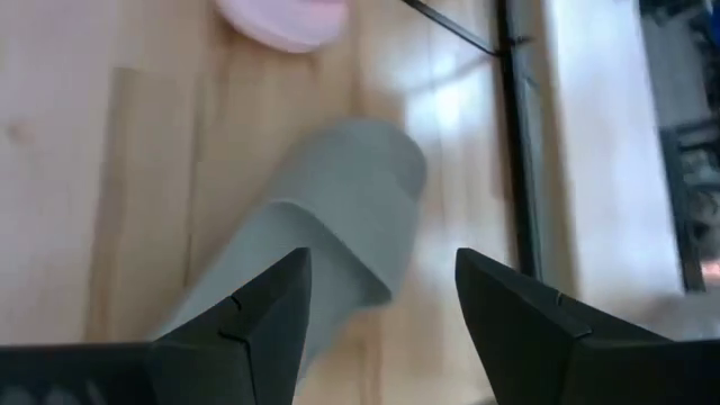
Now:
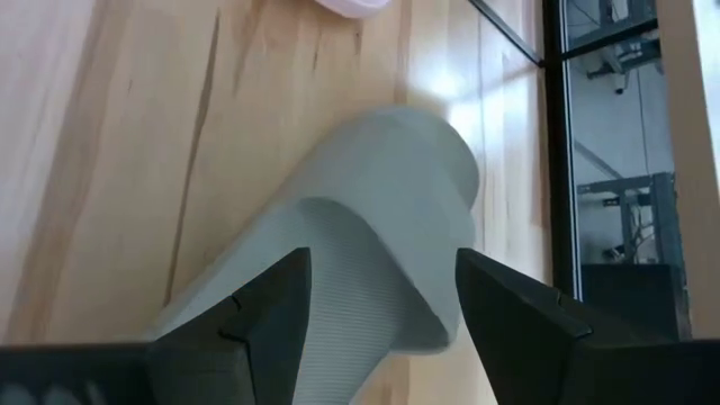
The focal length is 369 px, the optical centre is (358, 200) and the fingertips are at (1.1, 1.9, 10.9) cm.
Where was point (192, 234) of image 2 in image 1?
[200, 229]
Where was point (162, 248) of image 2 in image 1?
[177, 242]
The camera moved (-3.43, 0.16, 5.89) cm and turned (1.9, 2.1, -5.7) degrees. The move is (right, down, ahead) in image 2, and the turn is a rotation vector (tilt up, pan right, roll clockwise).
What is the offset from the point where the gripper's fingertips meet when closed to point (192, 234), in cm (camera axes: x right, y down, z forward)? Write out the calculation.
Match in image 1: (200, 229)
Lens distortion: small, but the point shifts too little to triangulate reliably
Depth by eye ≈ 15.5 cm
Right of the camera = (x − centre x) × depth / focal length = (192 − 358) × 15.5 / 369 = -7.0 cm
Down from the camera = (y − centre y) × depth / focal length = (234 − 200) × 15.5 / 369 = 1.4 cm
From the fingertips = (right, down, depth) − fingertips = (-7.0, 1.4, 15.5) − (1.1, 1.9, 10.9) = (-8.1, -0.5, 4.6) cm
Would closing now pinch that exact spot? no
